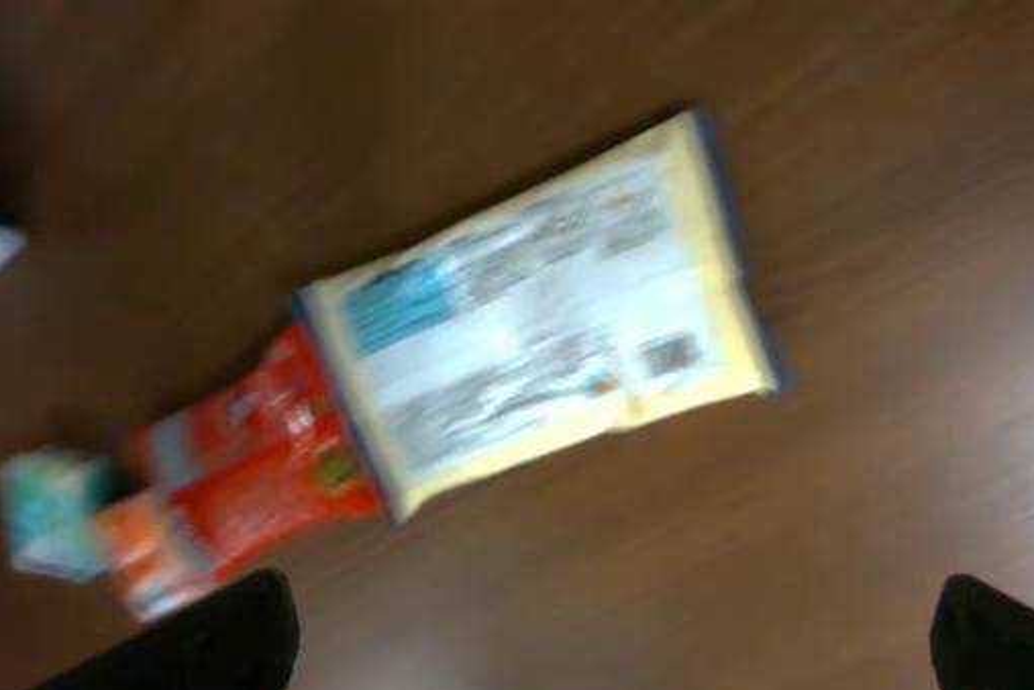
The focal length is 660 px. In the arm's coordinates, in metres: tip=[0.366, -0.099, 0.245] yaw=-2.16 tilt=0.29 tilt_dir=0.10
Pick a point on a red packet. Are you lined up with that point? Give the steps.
Red packet: pixel (247, 466)
Going straight down, the gripper lands at: (705, 345)
Error right in the image ~ -0.252 m
Error up in the image ~ -0.077 m
Image right, in the arm's axes = (cos(yaw), sin(yaw)) = (cos(-2.16), sin(-2.16)) = (-0.556, -0.831)
Image up, in the arm's axes = (-sin(yaw), cos(yaw)) = (0.831, -0.556)
Move = error right * image right + error up * image up = -0.252 * (-0.556, -0.831) + (-0.077) * (0.831, -0.556) = (0.076, 0.252) m
New position = tip + move = (0.366, -0.099) + (0.076, 0.252) = (0.442, 0.153) m
Distance to move = sqrt(0.076**2 + 0.252**2) = 0.263 m
Lined up (within 0.02 m)? 0.263 >= 0.02, so no
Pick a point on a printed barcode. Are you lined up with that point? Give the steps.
Printed barcode: pixel (669, 356)
Going straight down, the gripper lands at: (705, 345)
Error right in the image ~ -0.016 m
Error up in the image ~ -0.006 m
Image right, in the arm's axes = (cos(yaw), sin(yaw)) = (cos(-2.16), sin(-2.16)) = (-0.556, -0.831)
Image up, in the arm's axes = (-sin(yaw), cos(yaw)) = (0.831, -0.556)
Move = error right * image right + error up * image up = -0.016 * (-0.556, -0.831) + (-0.006) * (0.831, -0.556) = (0.004, 0.017) m
New position = tip + move = (0.366, -0.099) + (0.004, 0.017) = (0.370, -0.082) m
Distance to move = sqrt(0.004**2 + 0.017**2) = 0.017 m
Lined up (within 0.02 m)? 0.017 < 0.02, so yes
